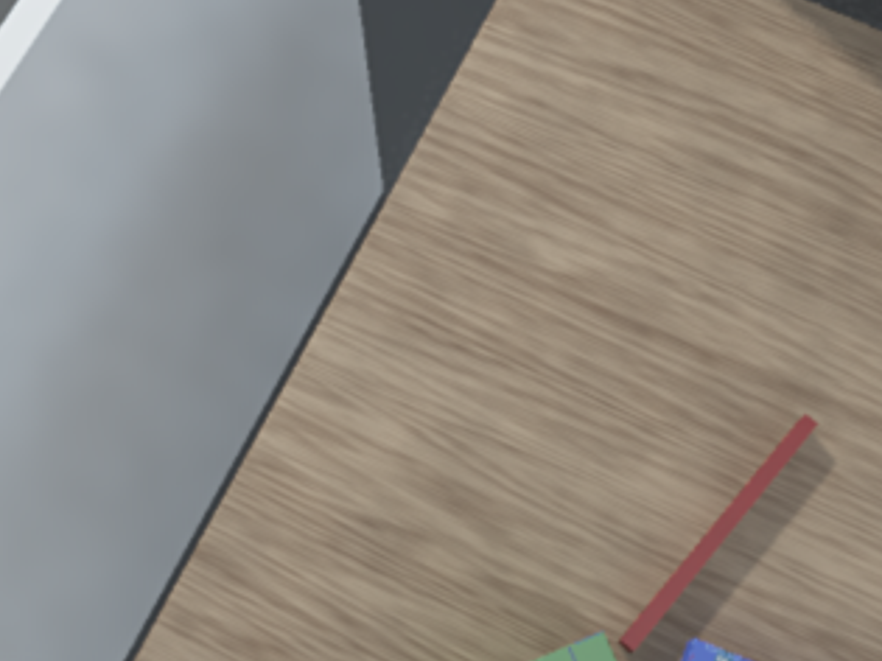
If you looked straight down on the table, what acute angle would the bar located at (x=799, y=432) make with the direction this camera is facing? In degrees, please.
43
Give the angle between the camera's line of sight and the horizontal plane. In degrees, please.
72
